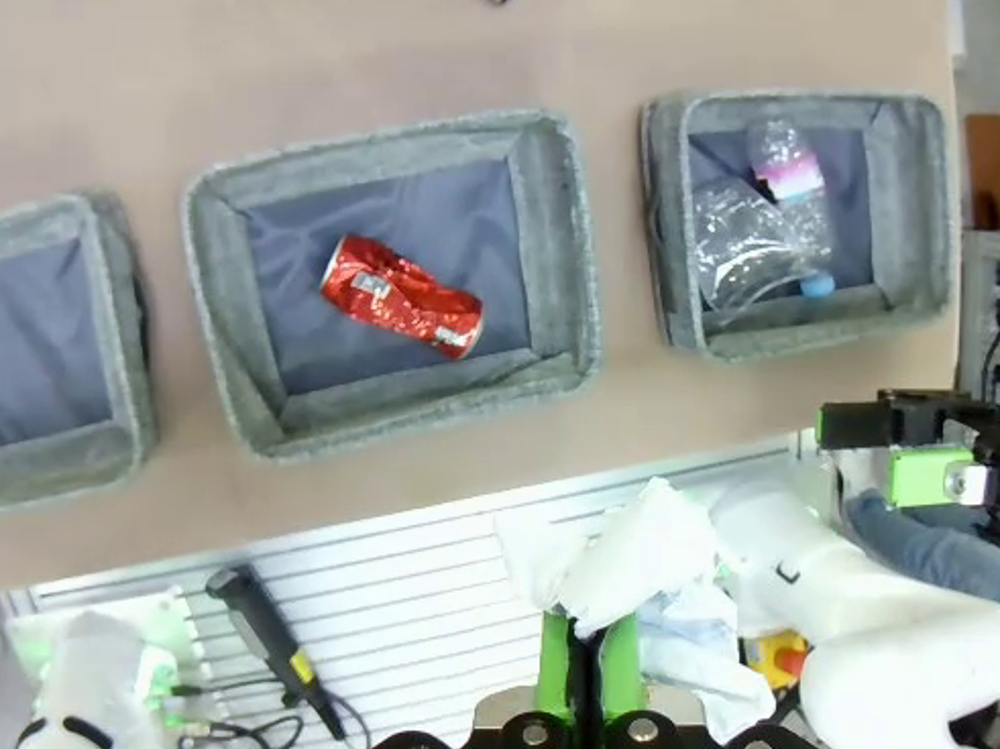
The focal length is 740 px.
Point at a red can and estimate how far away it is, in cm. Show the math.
Position in the image: (373, 285)
Endpoints: (331, 262), (477, 335)
Size in pixels = √((477 − 331)² + (335 − 262)²) = 163 px
True size ≈ 12.3 cm
Depth = focal length × true size ÷ size in pixels = 740 × 12.3 ÷ 163 = 55.8 cm
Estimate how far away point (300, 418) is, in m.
0.58
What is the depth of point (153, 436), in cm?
53.1
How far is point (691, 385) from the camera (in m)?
0.68
